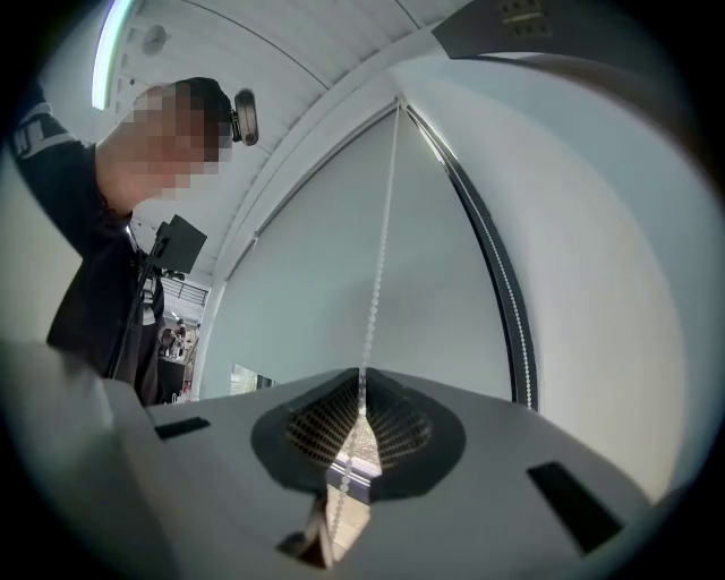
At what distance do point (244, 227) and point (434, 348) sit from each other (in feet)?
6.996

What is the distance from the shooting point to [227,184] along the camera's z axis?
1350 millimetres

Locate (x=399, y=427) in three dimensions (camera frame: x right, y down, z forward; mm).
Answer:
(17, 67, 68)

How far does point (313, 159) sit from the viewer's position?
0.968 m

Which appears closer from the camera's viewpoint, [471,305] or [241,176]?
[471,305]

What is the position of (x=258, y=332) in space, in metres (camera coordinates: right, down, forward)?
(-0.575, 0.245, 0.845)

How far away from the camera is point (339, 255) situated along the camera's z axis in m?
0.570

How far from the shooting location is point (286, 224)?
1.076m

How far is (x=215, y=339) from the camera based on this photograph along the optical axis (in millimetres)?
1815

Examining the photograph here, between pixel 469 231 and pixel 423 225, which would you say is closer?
pixel 469 231

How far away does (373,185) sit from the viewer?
57.3 cm

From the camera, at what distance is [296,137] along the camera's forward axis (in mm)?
910

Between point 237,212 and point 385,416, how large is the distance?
8.145ft

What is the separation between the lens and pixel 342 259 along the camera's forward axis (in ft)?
1.806

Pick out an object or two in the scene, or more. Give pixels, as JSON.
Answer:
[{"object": "chain", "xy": [381, 261]}]

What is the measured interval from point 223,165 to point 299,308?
5.725 ft

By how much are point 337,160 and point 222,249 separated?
2319mm
